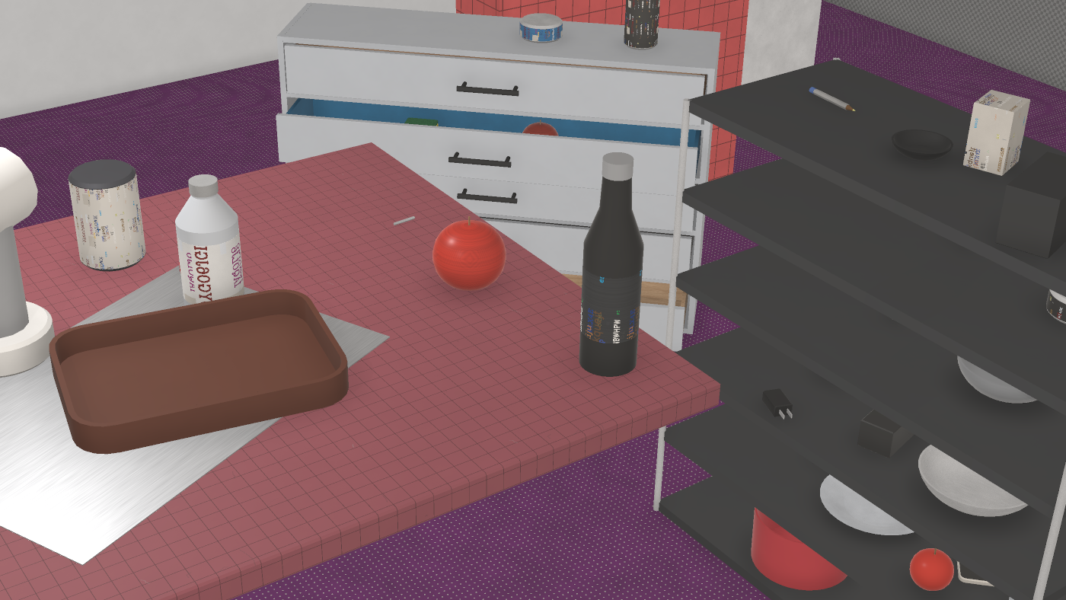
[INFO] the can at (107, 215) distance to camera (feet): 5
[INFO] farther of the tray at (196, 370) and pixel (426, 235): pixel (426, 235)
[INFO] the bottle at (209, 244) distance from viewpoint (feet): 5
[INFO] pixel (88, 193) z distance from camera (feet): 5
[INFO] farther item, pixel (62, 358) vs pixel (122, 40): pixel (122, 40)
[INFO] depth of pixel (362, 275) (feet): 6
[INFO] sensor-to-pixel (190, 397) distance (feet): 5
